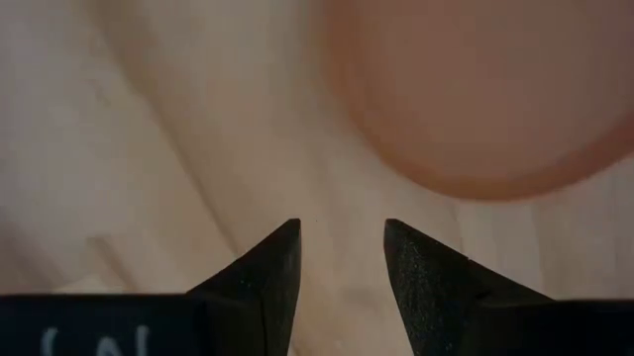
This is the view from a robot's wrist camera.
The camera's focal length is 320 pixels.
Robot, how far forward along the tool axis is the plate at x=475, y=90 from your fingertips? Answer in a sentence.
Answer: In the gripper's forward direction, the gap from the tips to the plate at x=475, y=90 measures 75 mm.
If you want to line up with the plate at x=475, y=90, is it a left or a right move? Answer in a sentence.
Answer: Aligning the TCP with the plate at x=475, y=90 requires a shift to the right.
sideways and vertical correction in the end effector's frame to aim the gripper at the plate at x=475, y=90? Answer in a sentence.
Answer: The alignment correction needed for the plate at x=475, y=90 in the end effector's frame is 71 mm right and 43 mm up.
